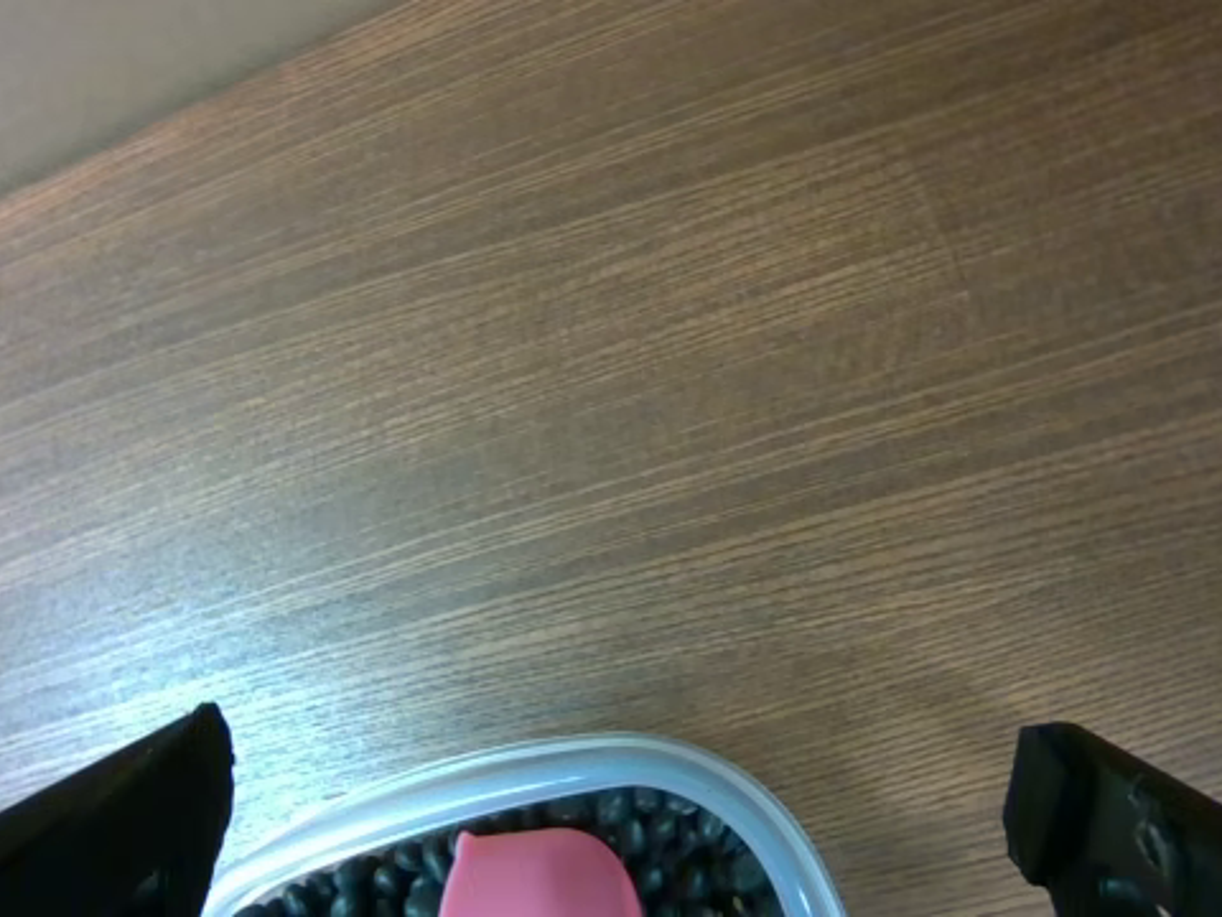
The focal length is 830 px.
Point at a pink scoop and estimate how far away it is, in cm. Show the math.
Location: (535, 874)
Endpoints: (451, 872), (625, 872)
Apparent size = 625 − 451 = 174 px
Real size ≈ 4.0 cm
Distance from the camera = focal length × real size / apparent size = 830 × 4.0 / 174 = 19.1 cm
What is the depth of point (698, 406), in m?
0.266
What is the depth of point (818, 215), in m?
0.270
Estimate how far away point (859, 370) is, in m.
0.256
